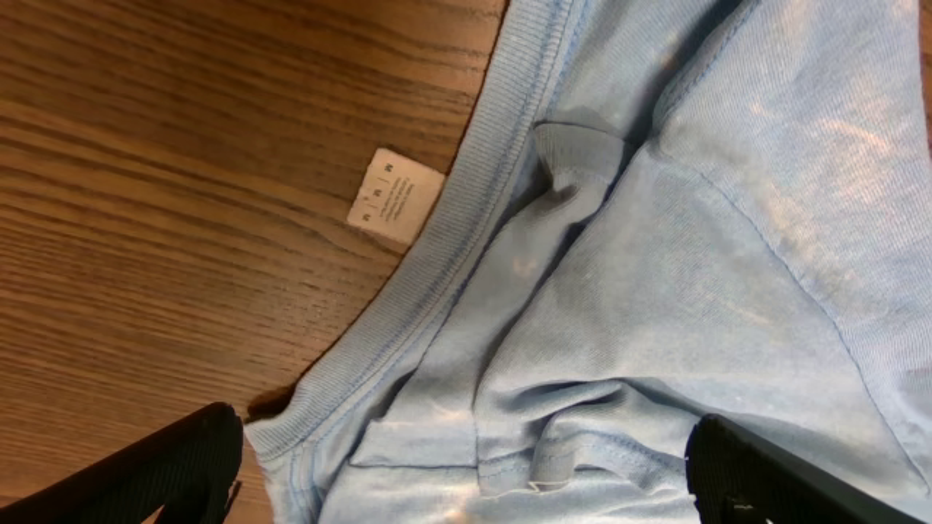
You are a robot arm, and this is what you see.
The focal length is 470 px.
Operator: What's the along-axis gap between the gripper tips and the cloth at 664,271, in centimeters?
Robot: Estimated 5.9 centimeters.
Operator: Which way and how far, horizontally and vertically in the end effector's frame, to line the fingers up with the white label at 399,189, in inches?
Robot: The gripper should go 0.8 inches left and 1.1 inches up.
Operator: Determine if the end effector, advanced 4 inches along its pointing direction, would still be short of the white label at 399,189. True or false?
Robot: False
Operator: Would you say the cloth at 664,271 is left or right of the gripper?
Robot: Right, judging by the image.
